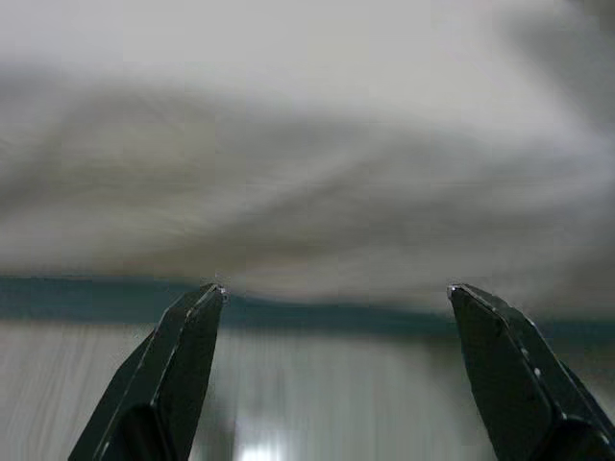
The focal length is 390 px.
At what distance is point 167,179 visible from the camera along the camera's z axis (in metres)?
0.247

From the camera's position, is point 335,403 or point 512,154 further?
point 335,403

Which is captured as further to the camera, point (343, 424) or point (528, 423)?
point (343, 424)

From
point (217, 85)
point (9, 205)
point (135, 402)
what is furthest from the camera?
point (9, 205)

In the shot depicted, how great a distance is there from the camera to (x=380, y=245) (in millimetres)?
306

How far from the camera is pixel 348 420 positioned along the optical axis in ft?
1.718

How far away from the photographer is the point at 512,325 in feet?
0.272

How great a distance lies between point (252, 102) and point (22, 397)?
46.0cm

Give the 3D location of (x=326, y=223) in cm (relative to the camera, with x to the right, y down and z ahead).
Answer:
(1.1, -0.5, 28.5)

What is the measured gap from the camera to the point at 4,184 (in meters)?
0.246

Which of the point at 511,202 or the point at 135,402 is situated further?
the point at 511,202

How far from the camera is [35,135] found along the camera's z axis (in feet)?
0.729

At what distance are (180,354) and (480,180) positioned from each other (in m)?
0.232

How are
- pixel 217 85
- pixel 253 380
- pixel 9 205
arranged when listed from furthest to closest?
pixel 253 380 > pixel 9 205 > pixel 217 85

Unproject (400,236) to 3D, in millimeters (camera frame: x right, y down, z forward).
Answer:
(68, 5, 299)

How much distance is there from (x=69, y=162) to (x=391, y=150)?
0.196 metres

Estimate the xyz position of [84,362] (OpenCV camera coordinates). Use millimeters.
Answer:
(-279, 164, 479)

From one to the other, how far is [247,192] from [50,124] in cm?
11.7

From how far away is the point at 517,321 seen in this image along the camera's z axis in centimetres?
8.5

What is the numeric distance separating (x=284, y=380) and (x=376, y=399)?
0.131 meters

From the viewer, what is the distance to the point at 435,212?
27.9 cm

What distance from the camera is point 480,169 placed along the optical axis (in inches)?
9.81

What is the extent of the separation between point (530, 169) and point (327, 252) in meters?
0.153
